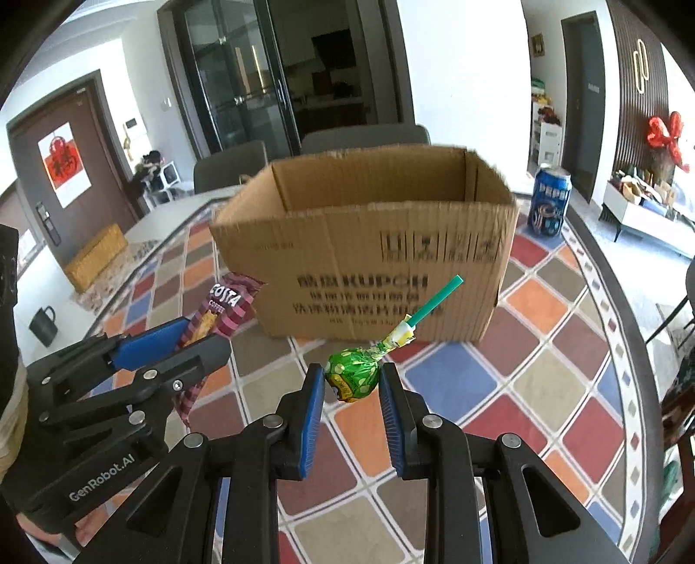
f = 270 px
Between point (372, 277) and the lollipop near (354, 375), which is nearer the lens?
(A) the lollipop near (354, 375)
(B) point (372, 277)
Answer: (A) the lollipop near (354, 375)
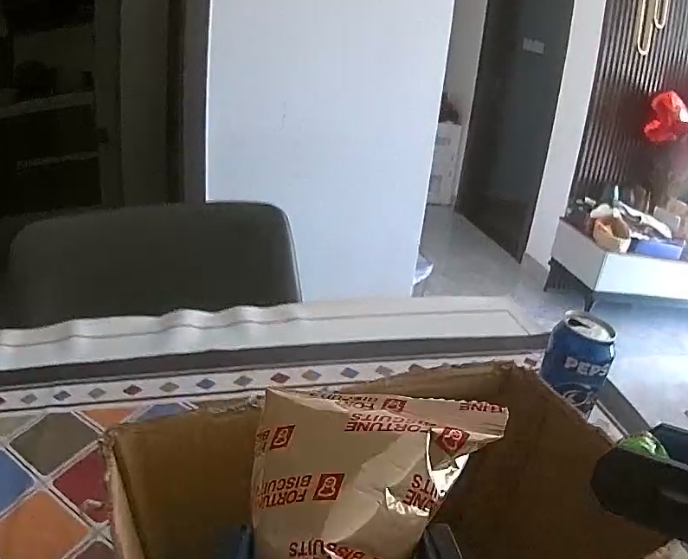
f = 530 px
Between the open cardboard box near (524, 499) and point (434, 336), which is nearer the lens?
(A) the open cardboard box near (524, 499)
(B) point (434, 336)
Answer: (A) the open cardboard box near (524, 499)
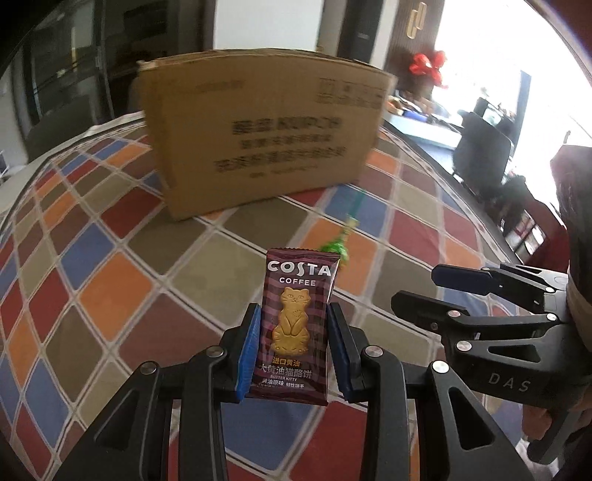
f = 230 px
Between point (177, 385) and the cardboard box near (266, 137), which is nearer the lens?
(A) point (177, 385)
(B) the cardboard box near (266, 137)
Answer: (A) point (177, 385)
